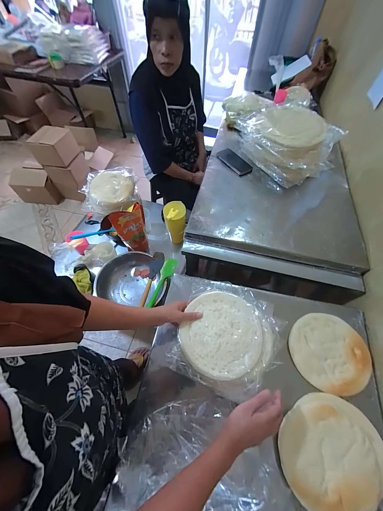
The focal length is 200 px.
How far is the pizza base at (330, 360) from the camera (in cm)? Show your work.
Edge pixels: (290, 355), (371, 355)
Physical span: about 22.1 cm
Span in pixels = 371 - 290 = 81 px
Depth = focal length * physical span / span in pixels = 200 * 22.1 / 81 = 54.6 cm
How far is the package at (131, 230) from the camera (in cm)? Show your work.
Edge pixels: (129, 208), (147, 252)
Physical span: about 19.3 cm
Span in pixels = sqrt((147 - 129)^2 + (252 - 208)^2) = 48 px
Depth = focal length * physical span / span in pixels = 200 * 19.3 / 48 = 80.4 cm
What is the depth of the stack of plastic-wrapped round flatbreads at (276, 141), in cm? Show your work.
Edge pixels: (233, 96), (315, 177)
Physical span: about 50.3 cm
Span in pixels = sqrt((315 - 233)^2 + (177 - 96)^2) = 115 px
Depth = focal length * physical span / span in pixels = 200 * 50.3 / 115 = 87.5 cm
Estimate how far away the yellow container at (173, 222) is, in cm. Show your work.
Edge pixels: (174, 201), (174, 244)
Physical span: about 18.7 cm
Span in pixels = 244 - 201 = 43 px
Depth = focal length * physical span / span in pixels = 200 * 18.7 / 43 = 87.0 cm
